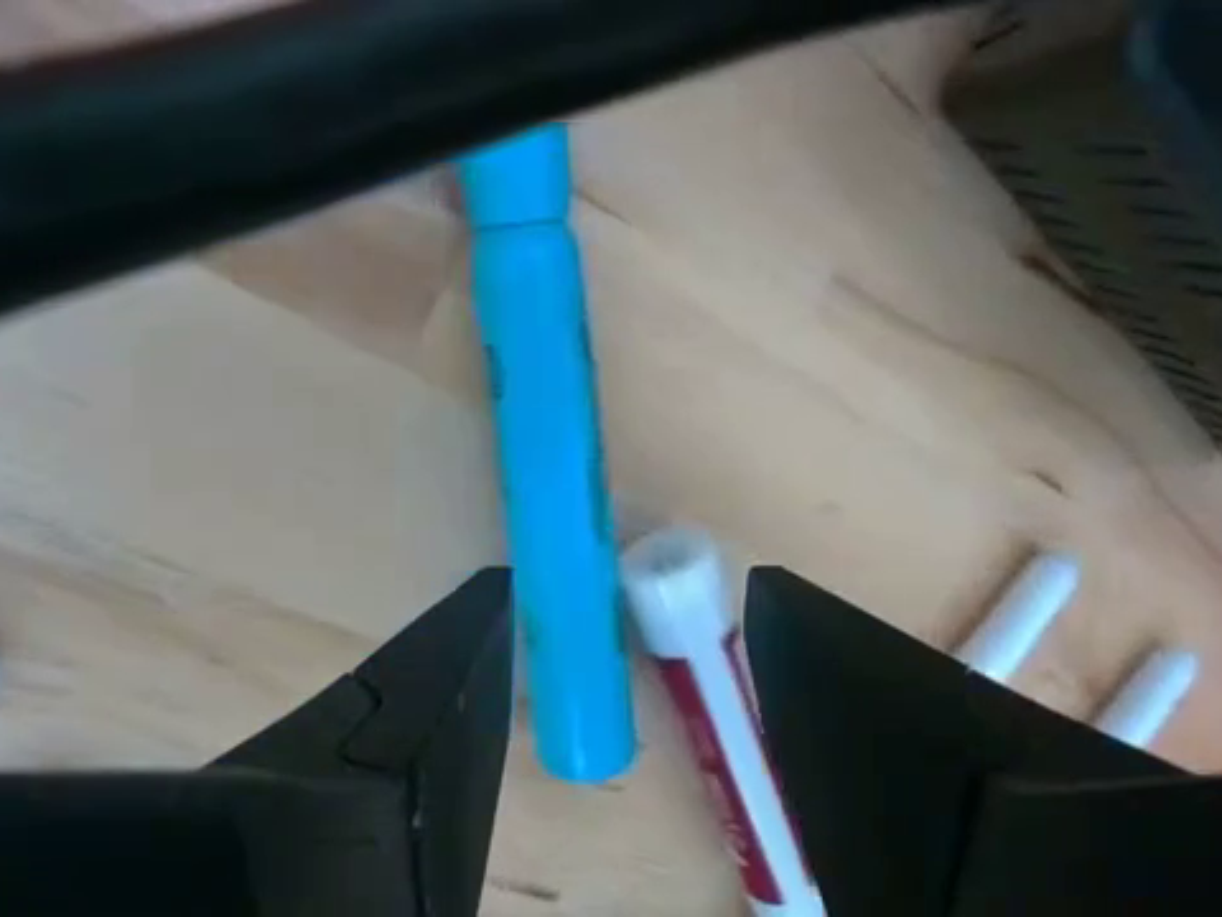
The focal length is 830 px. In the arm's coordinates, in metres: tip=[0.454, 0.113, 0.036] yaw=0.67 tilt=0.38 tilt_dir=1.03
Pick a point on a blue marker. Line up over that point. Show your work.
Blue marker: pixel (515, 174)
Going straight down, the gripper lands at: (573, 554)
Offset right in the image ≈ -0.009 m
Offset up in the image ≈ 0.058 m
Image right, in the arm's axes = (cos(yaw), sin(yaw)) = (cos(0.67), sin(0.67)) = (0.784, 0.621)
Image up, in the arm's axes = (-sin(yaw), cos(yaw)) = (-0.621, 0.784)
Move = offset right * image right + offset up * image up = -0.009 * (0.784, 0.621) + 0.058 * (-0.621, 0.784) = (-0.043, 0.040) m
Target = tip + move = (0.454, 0.113) + (-0.043, 0.040) = (0.411, 0.153) m
Distance to move = sqrt((-0.043)^2 + 0.040^2) = 0.059 m
Lined up before the move (within 0.02 m)? 0.059 >= 0.02, so no
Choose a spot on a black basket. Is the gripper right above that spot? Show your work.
Black basket: pixel (1164, 118)
Going straight down, the gripper lands at: (573, 554)
Offset right in the image ≈ 0.075 m
Offset up in the image ≈ 0.064 m
Image right, in the arm's axes = (cos(yaw), sin(yaw)) = (cos(0.67), sin(0.67)) = (0.784, 0.621)
Image up, in the arm's axes = (-sin(yaw), cos(yaw)) = (-0.621, 0.784)
Move = offset right * image right + offset up * image up = 0.075 * (0.784, 0.621) + 0.064 * (-0.621, 0.784) = (0.019, 0.097) m
Target = tip + move = (0.454, 0.113) + (0.019, 0.097) = (0.473, 0.210) m
Distance to move = sqrt(0.019^2 + 0.097^2) = 0.099 m
Lined up (within 0.02 m)? 0.099 >= 0.02, so no
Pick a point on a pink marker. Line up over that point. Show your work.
Pink marker: pixel (673, 561)
Going straight down, the gripper lands at: (573, 554)
Offset right in the image ≈ 0.021 m
Offset up in the image ≈ -0.005 m
Image right, in the arm's axes = (cos(yaw), sin(yaw)) = (cos(0.67), sin(0.67)) = (0.784, 0.621)
Image up, in the arm's axes = (-sin(yaw), cos(yaw)) = (-0.621, 0.784)
Move = offset right * image right + offset up * image up = 0.021 * (0.784, 0.621) + (-0.005) * (-0.621, 0.784) = (0.020, 0.009) m
Target = tip + move = (0.454, 0.113) + (0.020, 0.009) = (0.474, 0.122) m
Distance to move = sqrt(0.020^2 + 0.009^2) = 0.022 m
Lined up before the move (within 0.02 m)? 0.022 >= 0.02, so no
